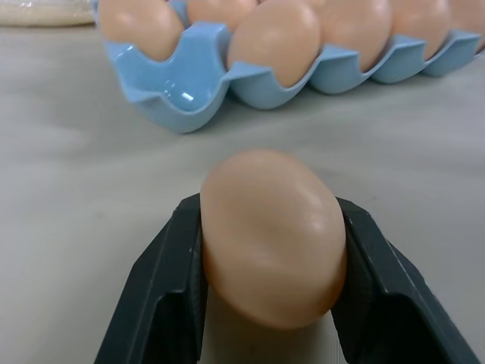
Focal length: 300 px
[request] the egg at (x=275, y=253) how wide
I need it in millimeters. Tell me briefly.
[reply] Maybe 34 mm.
[request] Camera-to-egg at (x=275, y=253) range? I need it in millimeters. Tell me briefly.
[reply] 66 mm.
